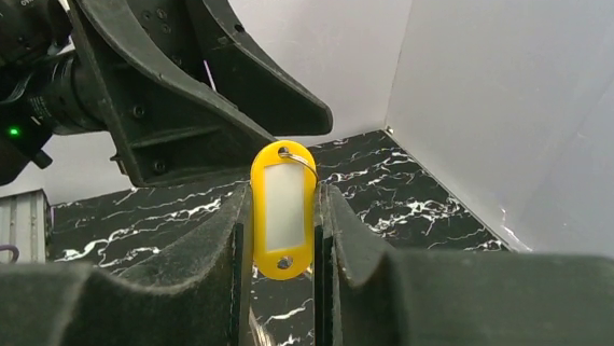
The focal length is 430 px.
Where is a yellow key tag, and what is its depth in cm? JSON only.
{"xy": [282, 171], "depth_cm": 13.7}
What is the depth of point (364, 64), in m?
0.914
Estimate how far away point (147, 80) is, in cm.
20.5
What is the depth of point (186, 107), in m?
0.200
